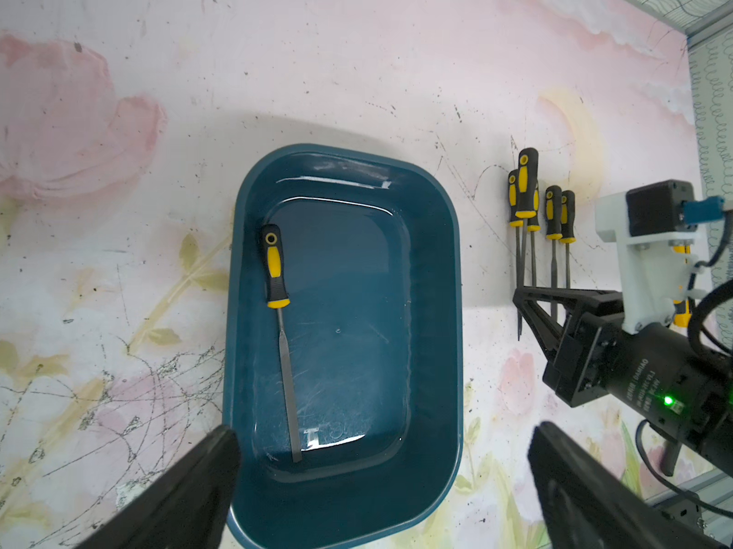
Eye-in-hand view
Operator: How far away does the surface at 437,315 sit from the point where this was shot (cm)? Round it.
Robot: 26cm
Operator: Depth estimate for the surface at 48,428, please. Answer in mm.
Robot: 210mm
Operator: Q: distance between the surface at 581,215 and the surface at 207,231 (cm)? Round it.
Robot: 44cm
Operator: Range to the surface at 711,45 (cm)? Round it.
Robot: 55cm
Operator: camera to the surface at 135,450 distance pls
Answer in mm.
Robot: 224mm
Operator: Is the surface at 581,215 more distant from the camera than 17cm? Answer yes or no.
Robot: yes
